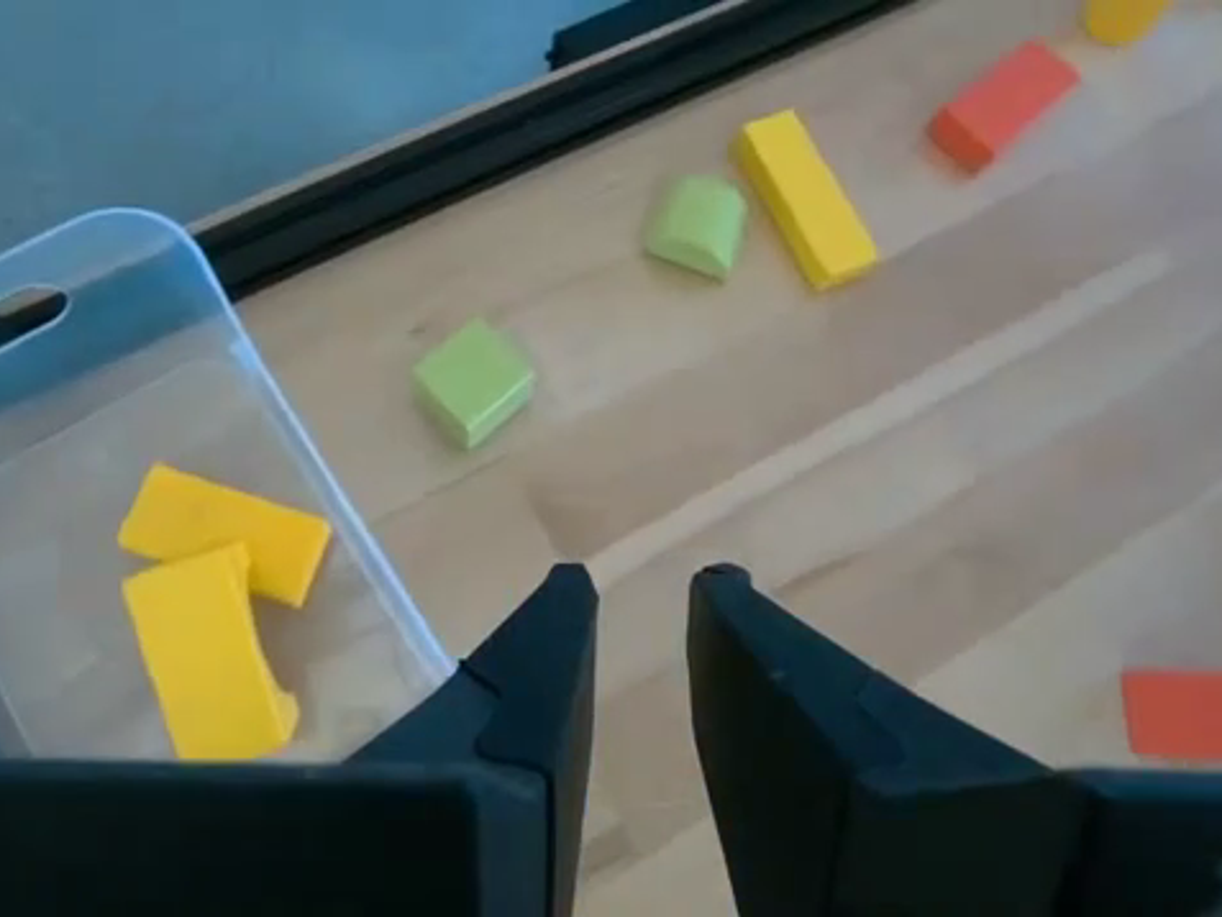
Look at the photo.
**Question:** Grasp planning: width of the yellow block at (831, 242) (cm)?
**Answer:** Close to 2.8 cm.

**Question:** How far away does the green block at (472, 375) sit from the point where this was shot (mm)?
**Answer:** The depth is 276 mm.

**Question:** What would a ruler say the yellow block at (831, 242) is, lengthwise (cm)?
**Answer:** Around 7.3 cm long.

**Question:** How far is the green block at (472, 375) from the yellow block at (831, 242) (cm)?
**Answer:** The distance is about 15.2 cm.

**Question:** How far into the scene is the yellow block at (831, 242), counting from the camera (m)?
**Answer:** Looks like 0.319 m.

